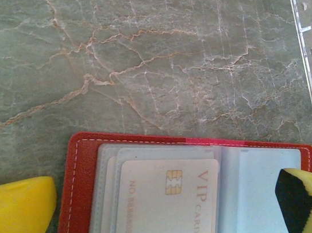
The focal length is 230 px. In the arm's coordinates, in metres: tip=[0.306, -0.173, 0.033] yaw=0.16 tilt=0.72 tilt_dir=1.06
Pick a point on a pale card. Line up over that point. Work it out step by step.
Pale card: pixel (167, 194)
Spot straight below the gripper: (153, 174)
Gap right in the image ≈ 0.008 m
Gap up in the image ≈ -0.010 m
Image right, in the arm's axes = (cos(yaw), sin(yaw)) = (cos(0.16), sin(0.16)) = (0.987, 0.159)
Image up, in the arm's axes = (-sin(yaw), cos(yaw)) = (-0.159, 0.987)
Move = gap right × image right + gap up × image up = 0.008 × (0.987, 0.159) + (-0.010) × (-0.159, 0.987) = (0.009, -0.009) m
Target = tip + move = (0.306, -0.173) + (0.009, -0.009) = (0.315, -0.182) m
Length of the move = √(0.009² + (-0.009)²) = 0.013 m
Already lined up (within 0.02 m)? 0.013 < 0.02, so yes
